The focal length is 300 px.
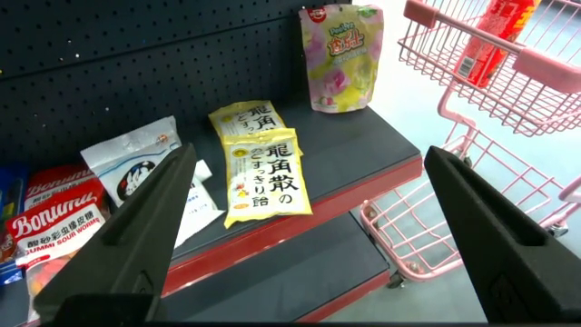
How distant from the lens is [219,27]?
1.726ft

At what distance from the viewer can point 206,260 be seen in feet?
1.409

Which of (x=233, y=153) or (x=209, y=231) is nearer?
(x=209, y=231)

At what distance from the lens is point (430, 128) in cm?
144.0

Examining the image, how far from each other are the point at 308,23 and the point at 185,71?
0.798 feet

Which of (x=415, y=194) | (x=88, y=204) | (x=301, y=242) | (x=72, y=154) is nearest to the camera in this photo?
(x=88, y=204)

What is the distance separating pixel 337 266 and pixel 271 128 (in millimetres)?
451

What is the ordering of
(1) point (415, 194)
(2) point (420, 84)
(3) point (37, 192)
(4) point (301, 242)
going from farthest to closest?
(2) point (420, 84), (1) point (415, 194), (4) point (301, 242), (3) point (37, 192)

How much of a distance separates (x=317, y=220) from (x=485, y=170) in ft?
3.696

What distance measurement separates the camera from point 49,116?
0.492 m

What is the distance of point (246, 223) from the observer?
0.446 meters

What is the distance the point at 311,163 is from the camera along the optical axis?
53.7cm

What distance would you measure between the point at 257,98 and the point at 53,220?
41.9 cm

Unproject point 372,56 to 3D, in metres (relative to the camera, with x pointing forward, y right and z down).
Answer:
(0.600, 0.167, -0.230)

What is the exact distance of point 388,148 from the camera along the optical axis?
56.6cm

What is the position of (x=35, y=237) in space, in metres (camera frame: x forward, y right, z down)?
(0.399, -0.342, 0.090)

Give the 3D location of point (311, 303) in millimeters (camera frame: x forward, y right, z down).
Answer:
(754, 55, 338)

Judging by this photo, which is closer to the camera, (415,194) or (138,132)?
(138,132)

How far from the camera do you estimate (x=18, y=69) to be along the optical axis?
43.7 cm

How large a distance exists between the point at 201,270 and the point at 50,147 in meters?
0.359

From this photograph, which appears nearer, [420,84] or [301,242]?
[301,242]

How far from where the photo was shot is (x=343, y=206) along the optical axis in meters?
0.517

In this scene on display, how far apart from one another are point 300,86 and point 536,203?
1128mm
